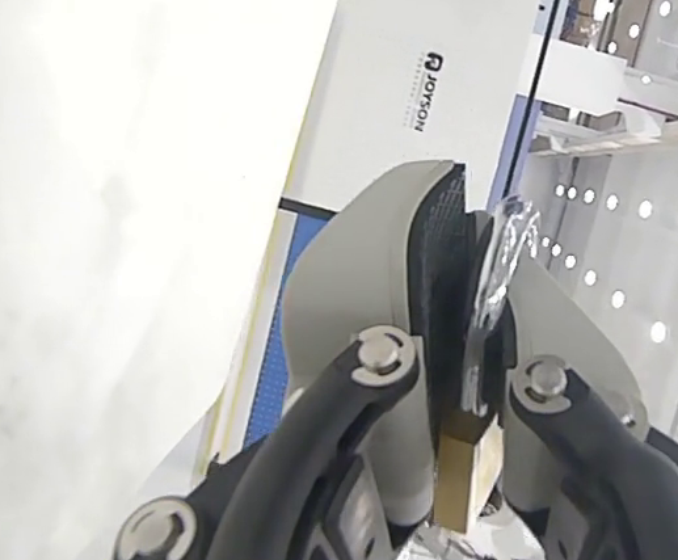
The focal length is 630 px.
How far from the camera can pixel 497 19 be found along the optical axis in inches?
121.49

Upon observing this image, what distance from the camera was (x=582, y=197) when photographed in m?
8.33

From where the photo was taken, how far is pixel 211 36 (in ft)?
1.34

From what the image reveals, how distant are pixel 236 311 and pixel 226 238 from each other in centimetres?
15.4

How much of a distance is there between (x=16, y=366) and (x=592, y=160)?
29.151ft

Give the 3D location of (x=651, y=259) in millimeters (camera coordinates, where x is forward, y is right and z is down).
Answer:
(7455, 3960, -238)

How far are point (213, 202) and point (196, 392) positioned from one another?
23.6 cm

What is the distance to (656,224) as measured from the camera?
732.8cm

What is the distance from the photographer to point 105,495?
522 mm

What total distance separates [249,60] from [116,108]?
18.0 cm

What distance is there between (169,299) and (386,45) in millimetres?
3017

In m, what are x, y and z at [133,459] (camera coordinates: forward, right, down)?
(0.556, -0.162, 0.143)

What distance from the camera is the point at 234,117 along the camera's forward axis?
50.0 cm

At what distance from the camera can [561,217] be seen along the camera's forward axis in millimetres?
8455

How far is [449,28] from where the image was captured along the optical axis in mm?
3142

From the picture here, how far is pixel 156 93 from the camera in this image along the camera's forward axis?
1.213 ft

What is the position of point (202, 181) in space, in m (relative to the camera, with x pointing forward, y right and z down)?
(0.484, -0.098, -0.073)
